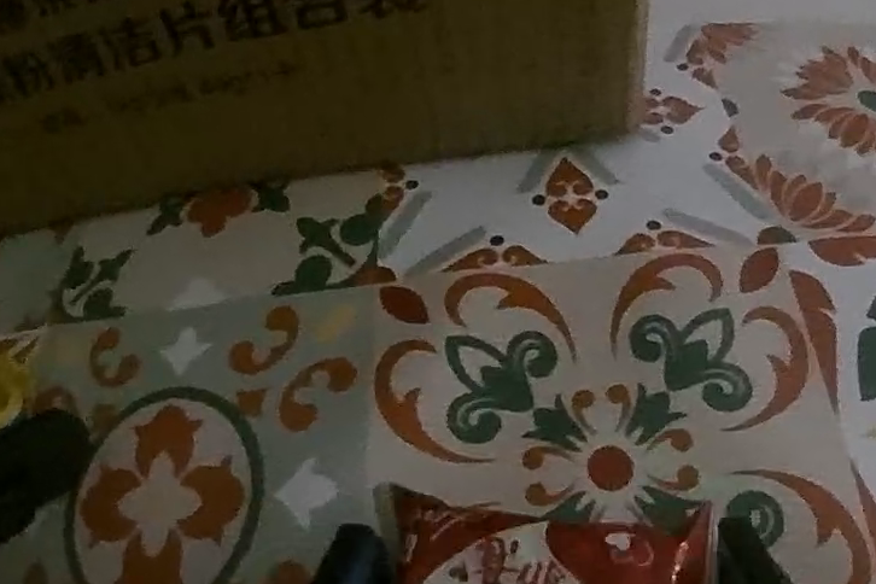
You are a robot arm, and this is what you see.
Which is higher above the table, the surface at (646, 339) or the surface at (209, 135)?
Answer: The surface at (209, 135)
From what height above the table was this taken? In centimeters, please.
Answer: 12.5 centimeters
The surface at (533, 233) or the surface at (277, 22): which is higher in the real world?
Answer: The surface at (277, 22)
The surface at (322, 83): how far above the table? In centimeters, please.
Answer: 3.1 centimeters
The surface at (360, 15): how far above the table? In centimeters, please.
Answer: 4.7 centimeters
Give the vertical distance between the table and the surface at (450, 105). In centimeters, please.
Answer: 1.8 centimeters
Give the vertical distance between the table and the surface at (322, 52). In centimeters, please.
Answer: 3.9 centimeters
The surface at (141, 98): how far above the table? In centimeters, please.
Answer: 3.7 centimeters
